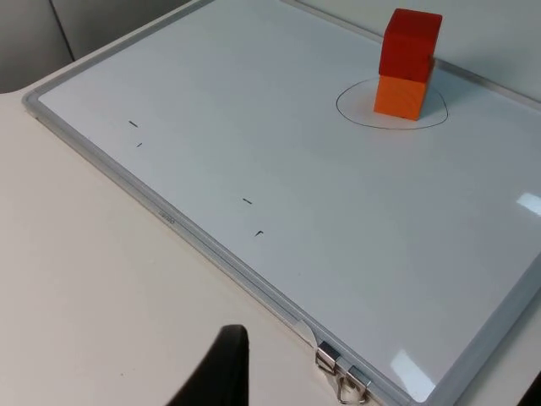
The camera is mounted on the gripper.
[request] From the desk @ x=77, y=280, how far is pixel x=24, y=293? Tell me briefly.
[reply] Approximately 1.8 inches.
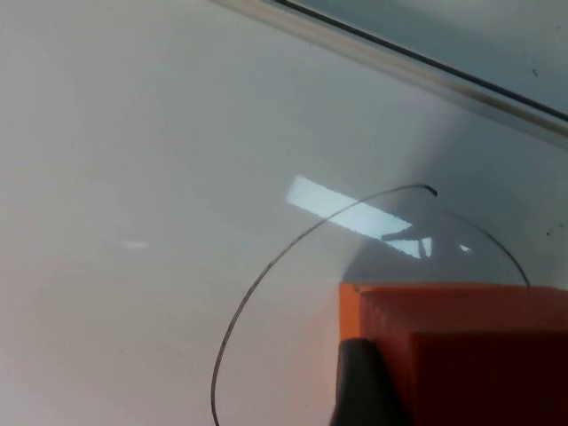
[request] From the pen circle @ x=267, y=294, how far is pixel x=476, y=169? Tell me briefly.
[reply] Approximately 3.5 inches.
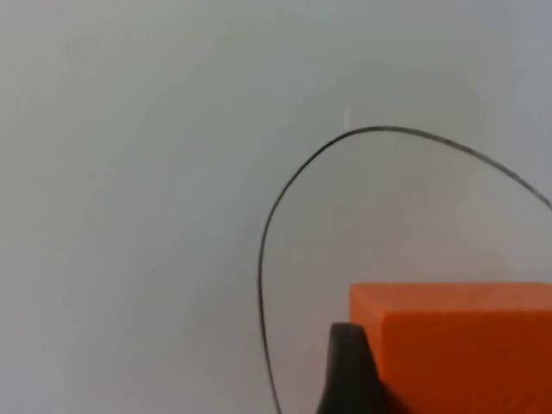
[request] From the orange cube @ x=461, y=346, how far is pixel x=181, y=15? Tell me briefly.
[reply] Approximately 4.8 inches.
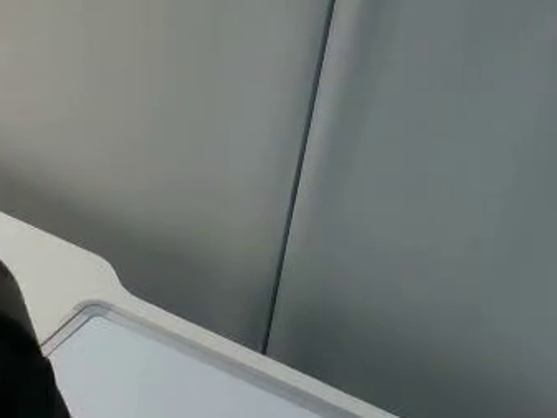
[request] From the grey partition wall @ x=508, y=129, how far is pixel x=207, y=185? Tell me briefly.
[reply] Approximately 10.2 inches.
